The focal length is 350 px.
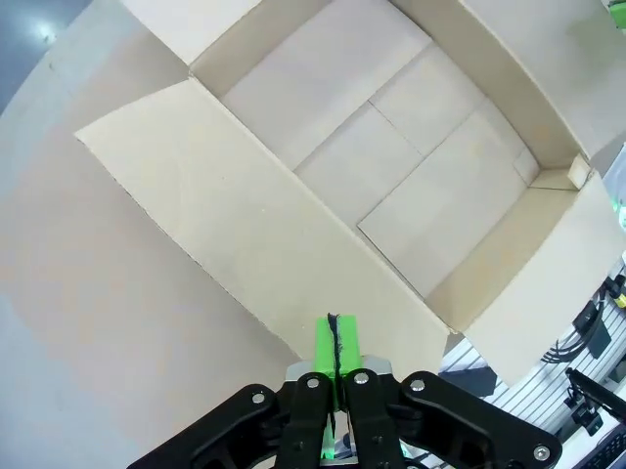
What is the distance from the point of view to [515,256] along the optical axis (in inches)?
12.87

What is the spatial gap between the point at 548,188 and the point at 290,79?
33.5 cm

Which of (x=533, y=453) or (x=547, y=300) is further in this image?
(x=547, y=300)

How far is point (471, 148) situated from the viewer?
39.6cm

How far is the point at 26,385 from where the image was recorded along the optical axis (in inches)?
17.04

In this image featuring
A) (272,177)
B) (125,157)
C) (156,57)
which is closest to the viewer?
(125,157)

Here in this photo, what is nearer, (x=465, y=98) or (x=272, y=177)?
(x=272, y=177)

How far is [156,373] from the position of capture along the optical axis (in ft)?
1.40

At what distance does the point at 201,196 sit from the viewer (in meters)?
0.23

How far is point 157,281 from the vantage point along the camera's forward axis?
41.1cm

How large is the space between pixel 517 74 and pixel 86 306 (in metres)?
0.60

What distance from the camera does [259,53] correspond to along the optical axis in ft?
1.18

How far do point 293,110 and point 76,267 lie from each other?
13.85 inches

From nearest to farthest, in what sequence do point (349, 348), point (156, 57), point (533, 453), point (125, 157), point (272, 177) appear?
1. point (533, 453)
2. point (349, 348)
3. point (125, 157)
4. point (272, 177)
5. point (156, 57)

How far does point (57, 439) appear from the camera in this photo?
44.6 cm

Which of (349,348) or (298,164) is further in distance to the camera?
(298,164)

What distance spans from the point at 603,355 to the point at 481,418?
0.84 m

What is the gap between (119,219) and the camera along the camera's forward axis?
401mm

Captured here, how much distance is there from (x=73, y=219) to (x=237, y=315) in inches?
10.12

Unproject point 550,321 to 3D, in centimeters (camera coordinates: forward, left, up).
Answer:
(32.1, -26.3, -9.1)

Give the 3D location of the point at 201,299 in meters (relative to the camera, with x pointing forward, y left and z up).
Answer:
(0.414, 0.134, -0.073)

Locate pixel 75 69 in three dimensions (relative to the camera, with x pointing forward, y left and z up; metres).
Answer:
(0.375, 0.326, 0.235)

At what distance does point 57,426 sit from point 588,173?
0.86 m
